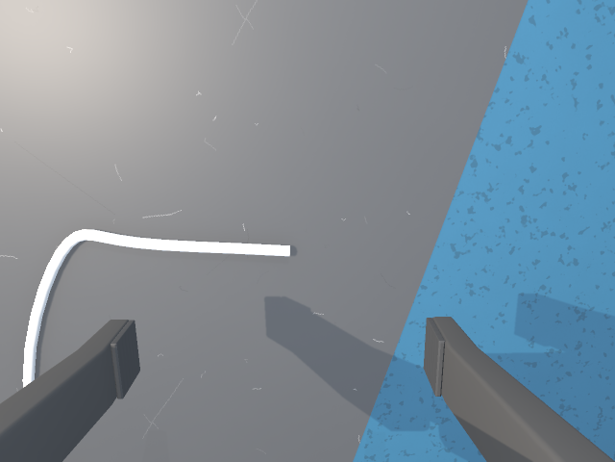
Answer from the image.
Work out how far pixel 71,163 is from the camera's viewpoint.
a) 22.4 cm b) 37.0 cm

a) 22.4 cm

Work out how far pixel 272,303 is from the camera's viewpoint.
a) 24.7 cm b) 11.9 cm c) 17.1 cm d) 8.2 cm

a) 24.7 cm

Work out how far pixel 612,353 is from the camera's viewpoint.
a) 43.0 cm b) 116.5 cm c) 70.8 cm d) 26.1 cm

d) 26.1 cm

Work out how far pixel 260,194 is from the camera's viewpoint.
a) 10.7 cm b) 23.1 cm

b) 23.1 cm

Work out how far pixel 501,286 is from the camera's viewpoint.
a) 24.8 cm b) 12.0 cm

a) 24.8 cm

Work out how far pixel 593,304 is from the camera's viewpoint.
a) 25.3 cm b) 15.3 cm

a) 25.3 cm

